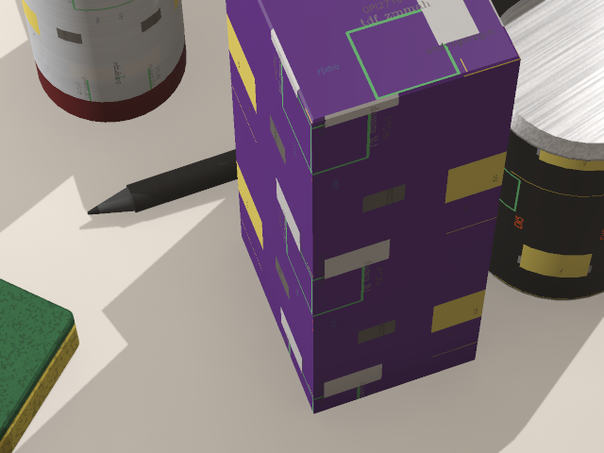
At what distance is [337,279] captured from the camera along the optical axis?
0.66 metres

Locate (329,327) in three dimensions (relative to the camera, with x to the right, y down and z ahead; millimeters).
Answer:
(10, 35, 688)

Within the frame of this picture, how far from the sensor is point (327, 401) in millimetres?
739

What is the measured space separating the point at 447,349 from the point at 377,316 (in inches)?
2.14

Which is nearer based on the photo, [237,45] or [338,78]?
[338,78]

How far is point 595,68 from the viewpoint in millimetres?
689

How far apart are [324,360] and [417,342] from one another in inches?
1.49

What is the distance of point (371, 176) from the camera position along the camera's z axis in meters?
0.61

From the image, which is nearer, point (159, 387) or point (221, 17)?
point (159, 387)

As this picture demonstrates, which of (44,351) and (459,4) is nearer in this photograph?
(459,4)

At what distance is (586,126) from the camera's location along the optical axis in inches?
26.66

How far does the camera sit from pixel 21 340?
734 mm

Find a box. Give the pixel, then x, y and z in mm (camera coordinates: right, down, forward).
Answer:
[371,179], at (21, -14, 611)

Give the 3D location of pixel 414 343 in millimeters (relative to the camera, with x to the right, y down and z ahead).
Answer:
(41, 42, 723)

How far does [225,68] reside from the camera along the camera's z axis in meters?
0.82

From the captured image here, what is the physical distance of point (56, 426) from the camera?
2.438 ft

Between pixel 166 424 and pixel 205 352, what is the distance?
0.108 ft

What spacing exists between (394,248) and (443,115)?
7.4 centimetres
